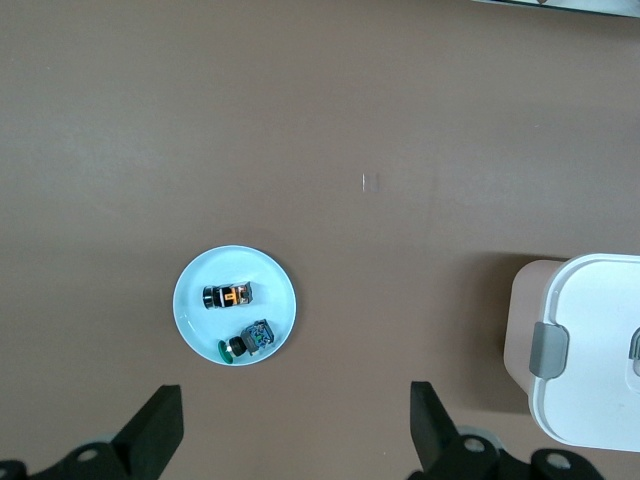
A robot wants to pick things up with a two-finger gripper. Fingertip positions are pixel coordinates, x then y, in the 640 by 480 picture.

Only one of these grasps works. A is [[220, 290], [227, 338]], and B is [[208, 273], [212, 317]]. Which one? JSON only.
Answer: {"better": "B", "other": "finger_hits_object"}

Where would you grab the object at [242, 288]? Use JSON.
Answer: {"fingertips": [[227, 277], [231, 309]]}

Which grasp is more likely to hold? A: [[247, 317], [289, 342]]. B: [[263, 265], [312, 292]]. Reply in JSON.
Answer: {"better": "A", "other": "slips"}

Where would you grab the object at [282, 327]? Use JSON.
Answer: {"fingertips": [[249, 316], [285, 347]]}

